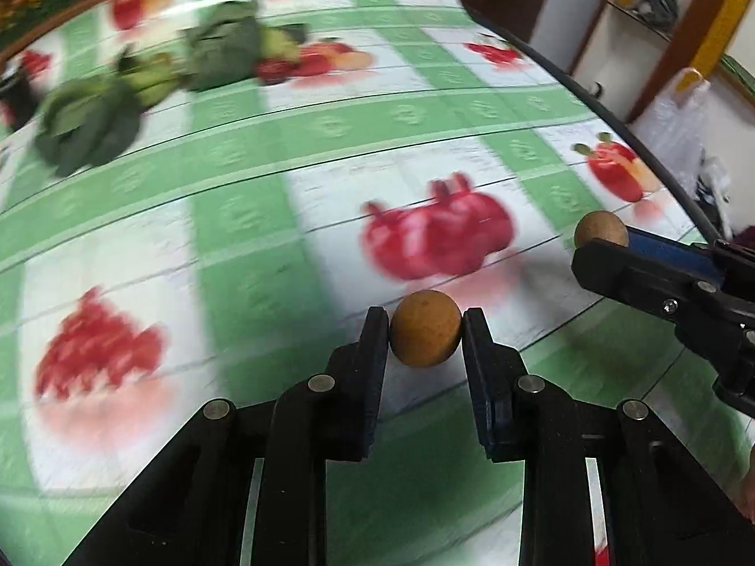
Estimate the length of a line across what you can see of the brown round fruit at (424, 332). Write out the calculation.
Physical span ≈ 2.7 cm
Endpoints: (423, 366), (427, 290)
Span in pixels = √((427 − 423)² + (366 − 290)²) = 76 px
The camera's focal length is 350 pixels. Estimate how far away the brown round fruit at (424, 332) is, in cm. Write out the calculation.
Distance from the camera = focal length × physical span ÷ span in pixels = 350 × 2.7 ÷ 76 = 12.4 cm
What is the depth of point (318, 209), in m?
0.18
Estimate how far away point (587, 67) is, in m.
1.12
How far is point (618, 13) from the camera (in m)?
0.92
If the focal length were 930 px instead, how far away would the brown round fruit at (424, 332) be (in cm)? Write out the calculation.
Distance from the camera = focal length × physical span ÷ span in pixels = 930 × 2.7 ÷ 76 = 33.0 cm
